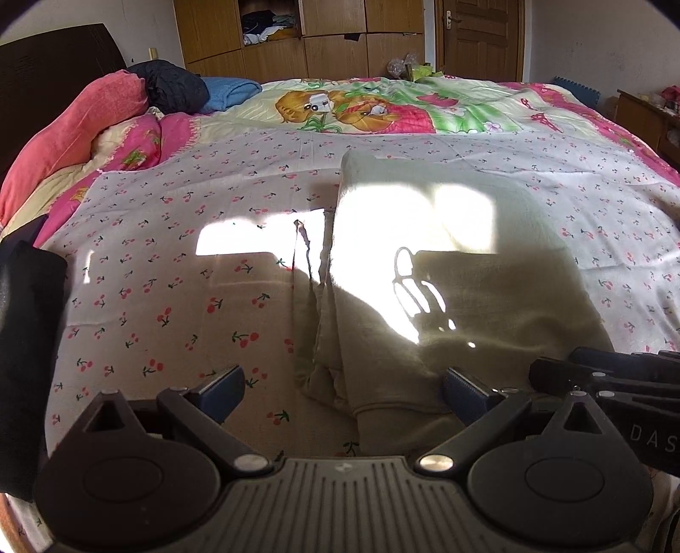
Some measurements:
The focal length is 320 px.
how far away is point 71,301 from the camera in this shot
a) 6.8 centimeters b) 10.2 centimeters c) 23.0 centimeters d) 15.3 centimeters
c) 23.0 centimeters
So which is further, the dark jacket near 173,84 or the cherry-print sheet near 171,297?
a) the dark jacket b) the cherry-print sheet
a) the dark jacket
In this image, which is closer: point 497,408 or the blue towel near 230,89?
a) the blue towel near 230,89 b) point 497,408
b) point 497,408
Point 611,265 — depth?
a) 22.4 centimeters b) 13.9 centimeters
a) 22.4 centimeters
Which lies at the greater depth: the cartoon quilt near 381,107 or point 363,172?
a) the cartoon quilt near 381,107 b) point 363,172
a) the cartoon quilt near 381,107
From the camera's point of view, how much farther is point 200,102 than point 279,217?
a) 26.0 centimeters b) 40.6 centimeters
b) 40.6 centimeters
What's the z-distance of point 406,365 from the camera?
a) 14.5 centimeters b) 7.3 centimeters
a) 14.5 centimeters
